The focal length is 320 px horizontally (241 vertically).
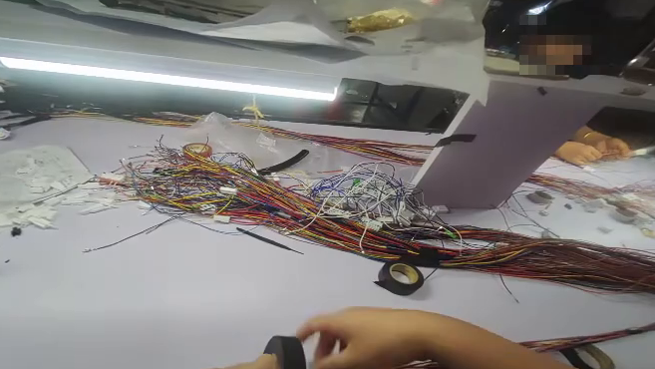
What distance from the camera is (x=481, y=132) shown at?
1.838 ft

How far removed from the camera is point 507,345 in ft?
0.819

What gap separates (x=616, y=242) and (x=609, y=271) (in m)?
0.171

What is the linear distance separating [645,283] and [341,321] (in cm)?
60.5

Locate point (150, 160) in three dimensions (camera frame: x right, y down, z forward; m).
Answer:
(-0.362, -0.065, 0.619)

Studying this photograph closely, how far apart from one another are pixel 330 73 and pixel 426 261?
1.316ft

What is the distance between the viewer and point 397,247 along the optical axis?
52.6 cm

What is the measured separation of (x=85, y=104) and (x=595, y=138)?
1537 millimetres

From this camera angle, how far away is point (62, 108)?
27.73 inches

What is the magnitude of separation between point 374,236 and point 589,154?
0.908m

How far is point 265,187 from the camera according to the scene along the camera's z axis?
57.0 centimetres

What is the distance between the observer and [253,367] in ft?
0.666

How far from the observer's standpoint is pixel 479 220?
65.1cm

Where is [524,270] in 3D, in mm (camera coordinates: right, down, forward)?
(325, 189, 549)

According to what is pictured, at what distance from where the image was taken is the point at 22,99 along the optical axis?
678mm

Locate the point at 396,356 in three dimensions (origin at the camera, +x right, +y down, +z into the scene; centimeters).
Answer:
(5.7, 19.0, 26.7)

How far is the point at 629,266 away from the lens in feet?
2.019

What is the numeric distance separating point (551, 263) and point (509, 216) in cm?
16.1
